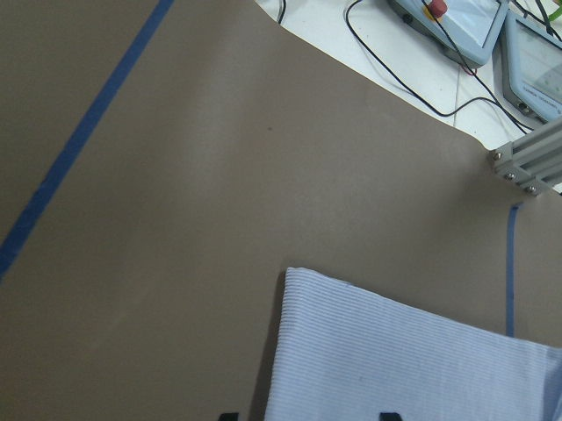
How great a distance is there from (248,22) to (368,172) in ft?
0.58

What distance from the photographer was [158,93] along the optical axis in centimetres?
31.1

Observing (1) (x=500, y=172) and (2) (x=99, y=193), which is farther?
(1) (x=500, y=172)

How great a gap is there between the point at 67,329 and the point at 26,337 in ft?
0.07

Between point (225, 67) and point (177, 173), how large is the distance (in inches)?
4.37

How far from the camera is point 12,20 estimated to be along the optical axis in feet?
0.93

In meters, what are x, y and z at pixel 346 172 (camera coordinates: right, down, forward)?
(0.058, -0.036, 0.362)

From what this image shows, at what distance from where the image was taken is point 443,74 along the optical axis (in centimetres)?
66.1

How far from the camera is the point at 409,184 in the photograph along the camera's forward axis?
390 mm

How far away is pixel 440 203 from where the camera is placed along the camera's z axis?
0.40 metres

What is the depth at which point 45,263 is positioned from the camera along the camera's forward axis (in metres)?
0.24

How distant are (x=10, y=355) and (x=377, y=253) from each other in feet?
0.86

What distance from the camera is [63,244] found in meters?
0.25

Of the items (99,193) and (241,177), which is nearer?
(99,193)

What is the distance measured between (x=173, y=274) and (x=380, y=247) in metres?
0.18

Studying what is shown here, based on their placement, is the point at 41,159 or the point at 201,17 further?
the point at 201,17

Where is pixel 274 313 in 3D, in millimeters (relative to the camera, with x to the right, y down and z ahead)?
(-5, 71, 289)

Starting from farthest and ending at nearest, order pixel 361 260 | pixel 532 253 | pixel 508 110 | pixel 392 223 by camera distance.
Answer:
pixel 508 110 > pixel 532 253 > pixel 392 223 > pixel 361 260

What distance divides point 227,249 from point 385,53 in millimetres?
465

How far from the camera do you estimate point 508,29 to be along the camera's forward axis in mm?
749

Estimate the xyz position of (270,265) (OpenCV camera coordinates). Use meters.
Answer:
(-0.008, 0.039, 0.301)

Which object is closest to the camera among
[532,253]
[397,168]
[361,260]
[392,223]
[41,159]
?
[41,159]

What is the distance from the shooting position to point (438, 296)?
35.8 cm
